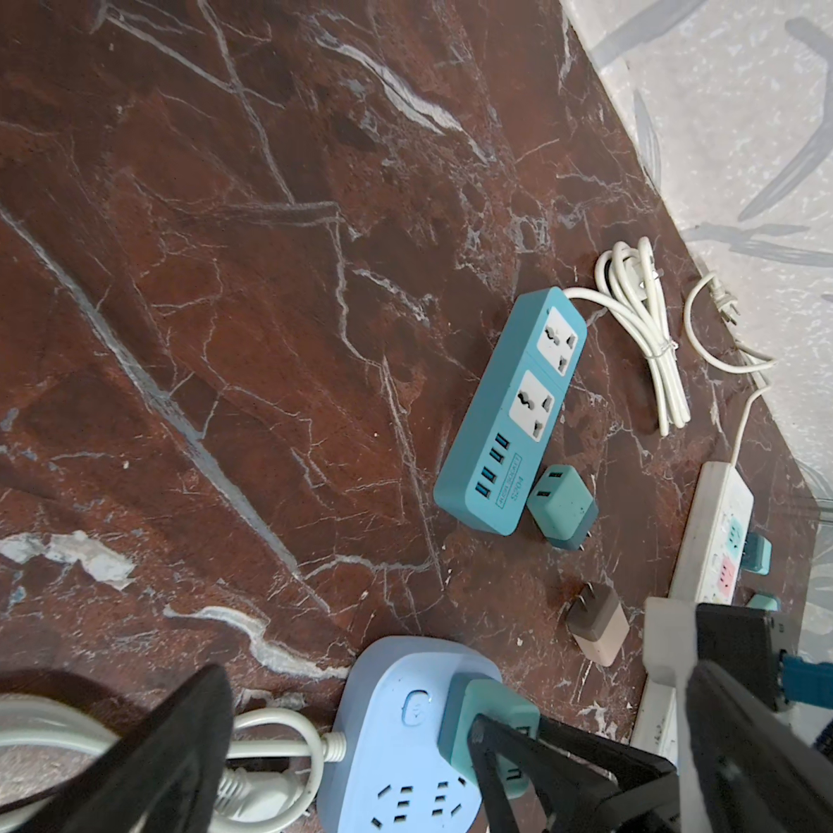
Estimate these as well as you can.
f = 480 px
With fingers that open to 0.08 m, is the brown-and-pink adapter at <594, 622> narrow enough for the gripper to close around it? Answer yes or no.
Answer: yes
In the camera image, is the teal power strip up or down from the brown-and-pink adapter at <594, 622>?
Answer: up
